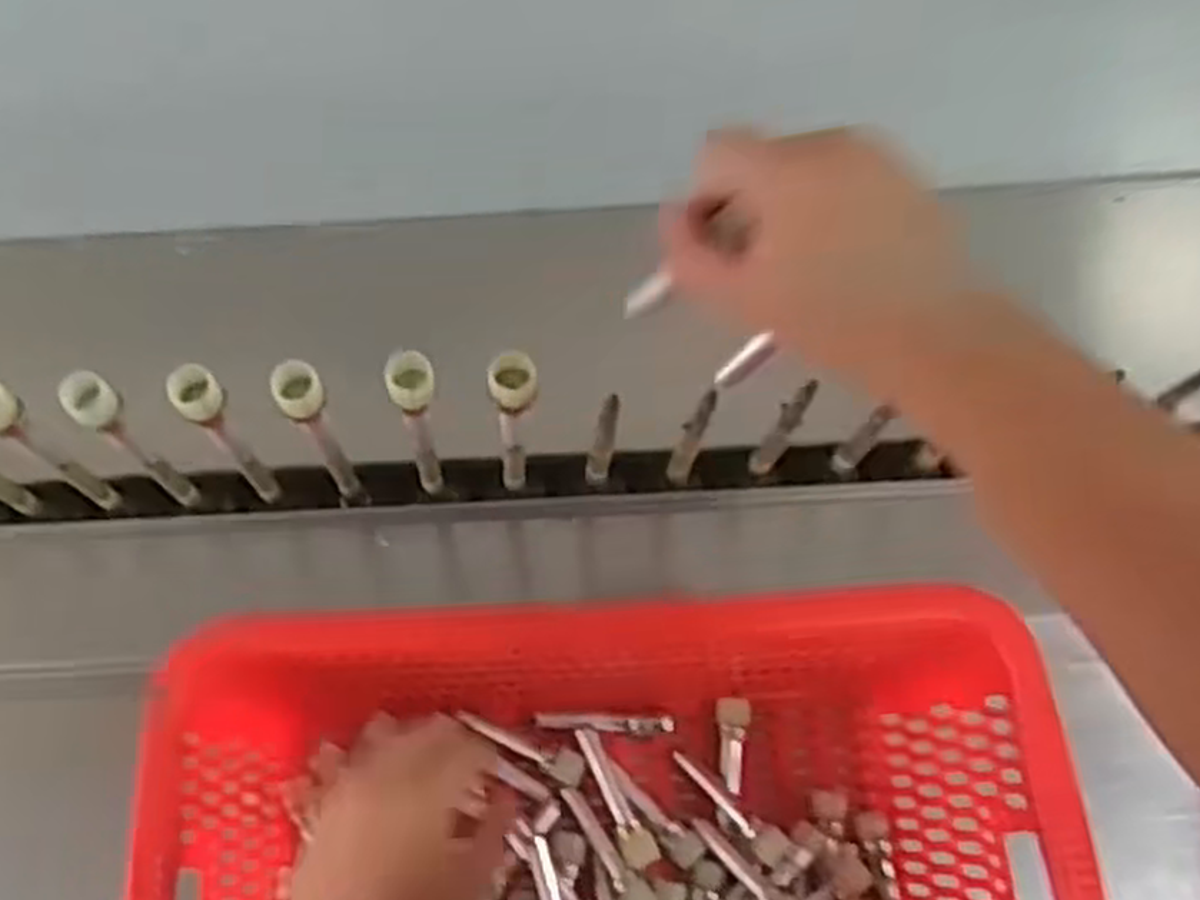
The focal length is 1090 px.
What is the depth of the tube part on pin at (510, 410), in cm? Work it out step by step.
Opposite edges: (512, 350), (512, 492)
True span ≈ 7.8 cm
Span in pixels = 492 − 350 = 142 px
Depth = focal length × true span / span in pixels = 1090 × 7.8 / 142 = 59.9 cm
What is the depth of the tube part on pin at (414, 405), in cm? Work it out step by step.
Opposite edges: (393, 352), (444, 494)
True span ≈ 8.4 cm
Span in pixels = √((444 − 393)² + (494 − 352)²) = 151 px
Depth = focal length × true span / span in pixels = 1090 × 8.4 / 151 = 60.6 cm
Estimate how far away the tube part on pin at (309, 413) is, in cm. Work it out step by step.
Opposite edges: (286, 360), (347, 504)
True span ≈ 8.7 cm
Span in pixels = √((347 − 286)² + (504 − 360)²) = 156 px
Depth = focal length × true span / span in pixels = 1090 × 8.7 / 156 = 60.8 cm
